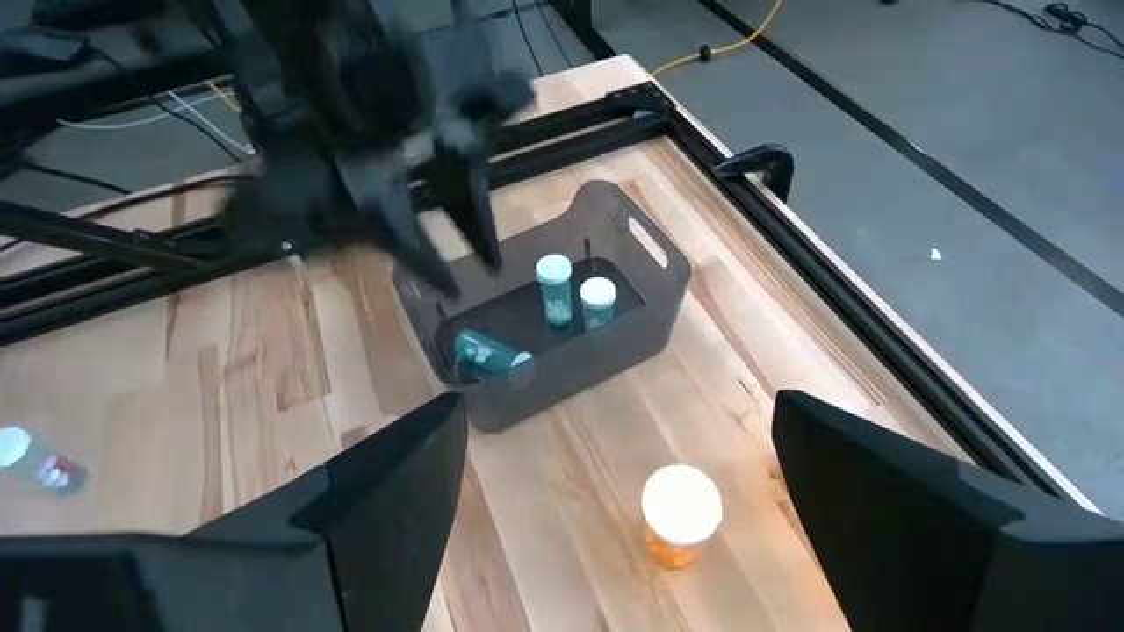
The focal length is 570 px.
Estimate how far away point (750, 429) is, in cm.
41.2
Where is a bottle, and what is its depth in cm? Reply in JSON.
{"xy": [552, 269], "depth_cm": 43.4}
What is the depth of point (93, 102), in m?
0.70
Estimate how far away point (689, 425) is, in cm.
41.7
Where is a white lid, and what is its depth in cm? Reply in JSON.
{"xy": [680, 499], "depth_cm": 32.0}
